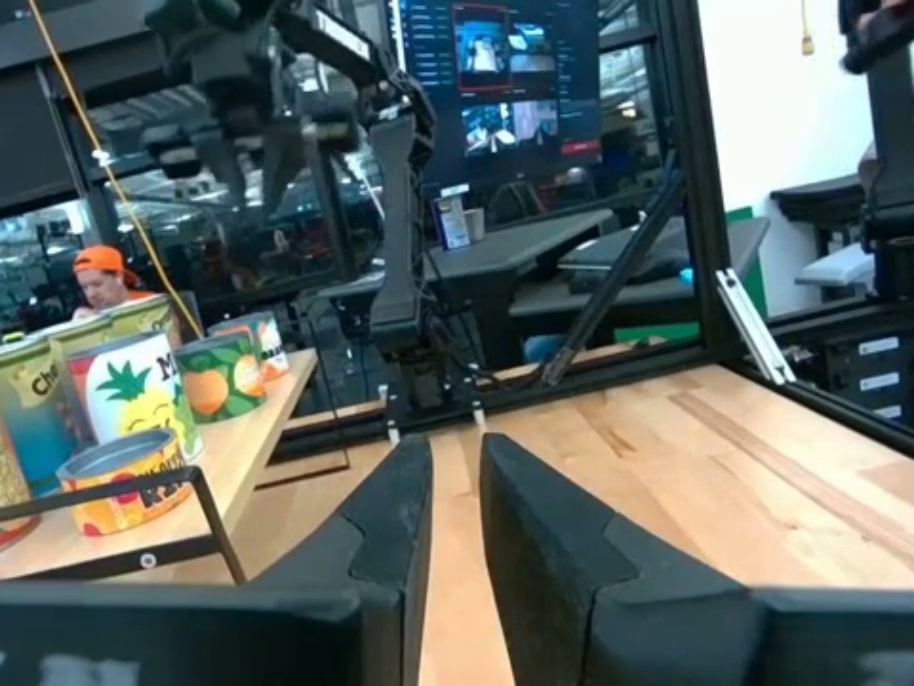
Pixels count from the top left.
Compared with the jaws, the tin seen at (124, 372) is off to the left.
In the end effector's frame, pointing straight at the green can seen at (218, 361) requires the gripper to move down.
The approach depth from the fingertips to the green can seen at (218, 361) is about 343mm.
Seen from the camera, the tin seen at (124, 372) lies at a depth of 375mm.
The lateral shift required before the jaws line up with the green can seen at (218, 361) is 146mm to the left.
